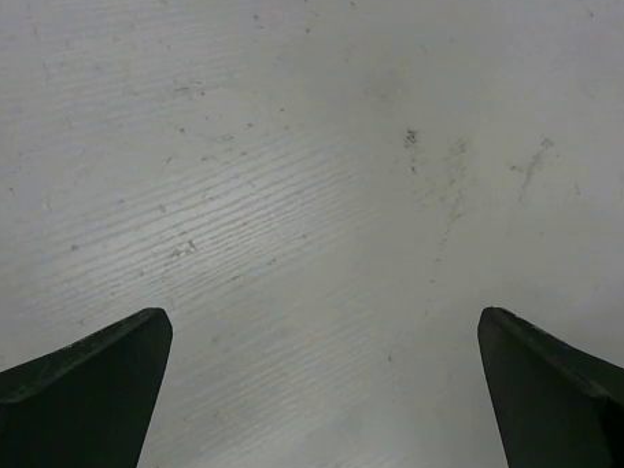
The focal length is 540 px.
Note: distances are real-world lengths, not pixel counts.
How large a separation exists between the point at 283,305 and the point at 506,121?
180mm

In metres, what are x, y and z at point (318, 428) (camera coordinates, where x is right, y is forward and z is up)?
(0.003, 0.221, -0.082)

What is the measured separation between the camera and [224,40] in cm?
25.8

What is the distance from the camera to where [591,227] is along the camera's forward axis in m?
0.316

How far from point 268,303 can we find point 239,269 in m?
0.019

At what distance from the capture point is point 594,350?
11.43 inches

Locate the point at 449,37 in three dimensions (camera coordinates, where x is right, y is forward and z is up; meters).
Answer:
(0.080, 0.314, 0.114)

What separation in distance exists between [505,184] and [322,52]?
12.4 centimetres

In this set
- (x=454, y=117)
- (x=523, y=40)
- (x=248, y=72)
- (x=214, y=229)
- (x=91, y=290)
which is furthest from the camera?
(x=523, y=40)

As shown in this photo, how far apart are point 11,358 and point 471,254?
21.0 centimetres

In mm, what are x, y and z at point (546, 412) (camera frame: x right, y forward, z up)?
(45, 99, -34)

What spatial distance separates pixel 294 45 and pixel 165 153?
0.293ft

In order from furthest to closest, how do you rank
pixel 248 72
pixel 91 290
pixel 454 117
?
pixel 454 117
pixel 248 72
pixel 91 290

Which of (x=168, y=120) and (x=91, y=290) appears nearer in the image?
(x=91, y=290)

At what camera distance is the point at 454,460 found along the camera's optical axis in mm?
240

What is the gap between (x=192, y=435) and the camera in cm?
20.3

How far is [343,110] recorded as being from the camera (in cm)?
27.2

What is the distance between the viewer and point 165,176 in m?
0.228

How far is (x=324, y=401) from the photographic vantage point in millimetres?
225

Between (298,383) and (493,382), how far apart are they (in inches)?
4.17

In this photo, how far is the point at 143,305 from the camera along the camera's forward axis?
0.210 metres

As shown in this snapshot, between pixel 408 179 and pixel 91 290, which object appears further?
pixel 408 179

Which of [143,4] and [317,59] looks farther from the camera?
[317,59]
